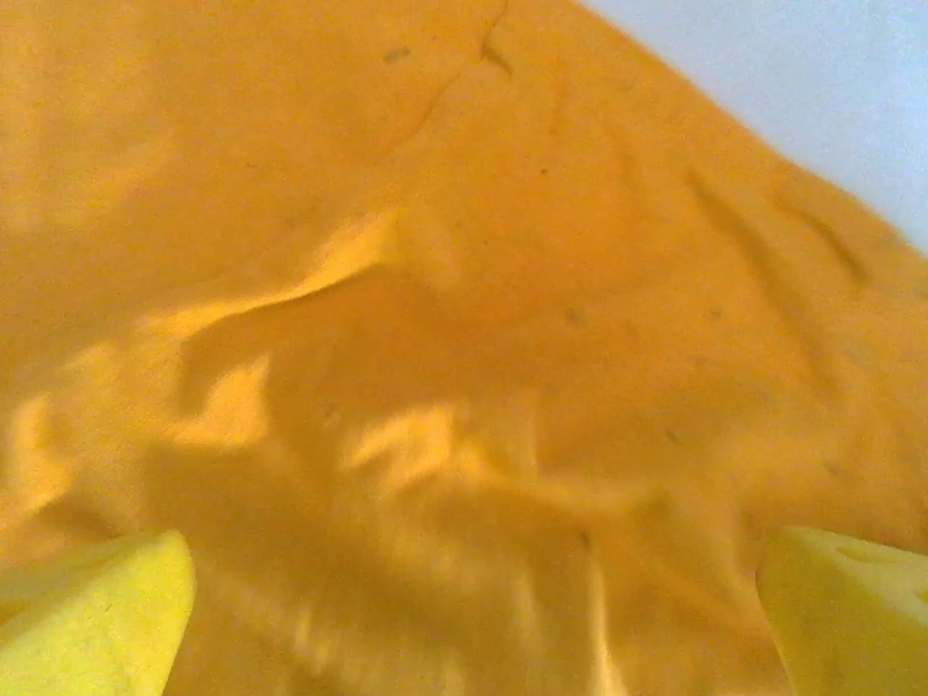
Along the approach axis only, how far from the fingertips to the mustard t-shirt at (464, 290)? Approximately 0.067 meters
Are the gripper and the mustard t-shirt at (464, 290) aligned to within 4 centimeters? Yes
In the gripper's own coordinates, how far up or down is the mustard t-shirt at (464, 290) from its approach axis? Up by 0.022 meters
